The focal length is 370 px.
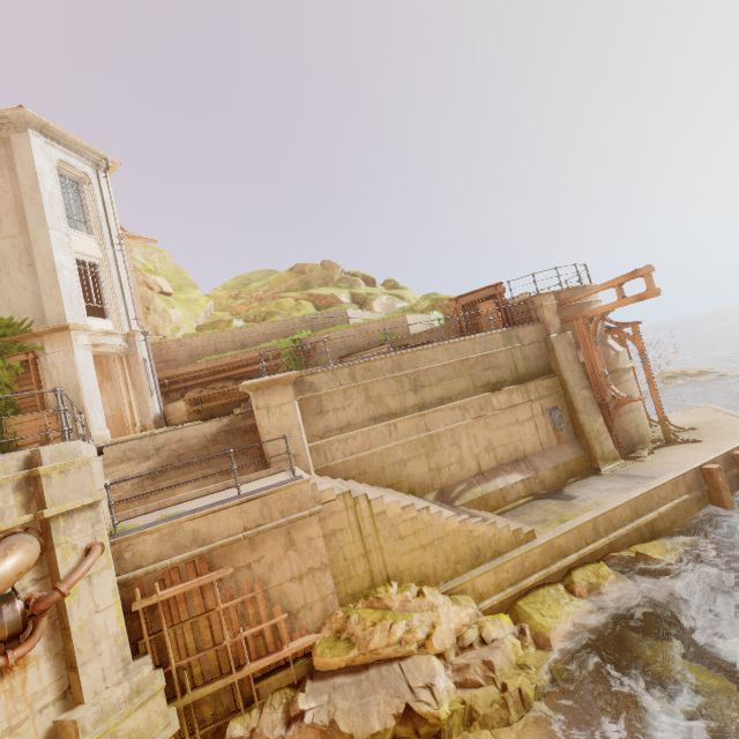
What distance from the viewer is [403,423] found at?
11.9 m

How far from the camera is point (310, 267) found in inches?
1298

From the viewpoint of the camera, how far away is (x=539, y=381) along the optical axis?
13914mm

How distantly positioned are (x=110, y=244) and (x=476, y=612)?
64.7 ft

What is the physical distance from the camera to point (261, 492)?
7.69 meters

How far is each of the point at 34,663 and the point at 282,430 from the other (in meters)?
6.00

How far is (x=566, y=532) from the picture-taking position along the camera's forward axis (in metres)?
9.90

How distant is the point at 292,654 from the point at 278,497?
3.10 m

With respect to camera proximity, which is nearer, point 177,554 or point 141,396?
point 177,554

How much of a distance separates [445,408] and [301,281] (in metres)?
23.4

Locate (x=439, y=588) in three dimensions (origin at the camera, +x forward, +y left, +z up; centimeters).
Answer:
(864, -163, -512)

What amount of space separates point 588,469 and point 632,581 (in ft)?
13.6

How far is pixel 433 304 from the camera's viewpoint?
23.4m

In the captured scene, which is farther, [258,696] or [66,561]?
[258,696]

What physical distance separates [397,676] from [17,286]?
17746 mm

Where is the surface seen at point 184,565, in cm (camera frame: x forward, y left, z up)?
(708, 355, -375)

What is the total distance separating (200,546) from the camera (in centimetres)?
721

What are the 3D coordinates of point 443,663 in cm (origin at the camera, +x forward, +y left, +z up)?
(774, -156, -616)

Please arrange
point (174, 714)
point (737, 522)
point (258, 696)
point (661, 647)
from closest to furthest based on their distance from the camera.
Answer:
1. point (174, 714)
2. point (258, 696)
3. point (661, 647)
4. point (737, 522)

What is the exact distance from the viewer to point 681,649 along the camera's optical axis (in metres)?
8.30

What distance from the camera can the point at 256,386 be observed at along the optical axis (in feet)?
33.0

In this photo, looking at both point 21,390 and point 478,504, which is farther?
point 21,390

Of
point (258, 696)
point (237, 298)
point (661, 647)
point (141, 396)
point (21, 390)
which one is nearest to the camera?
point (258, 696)
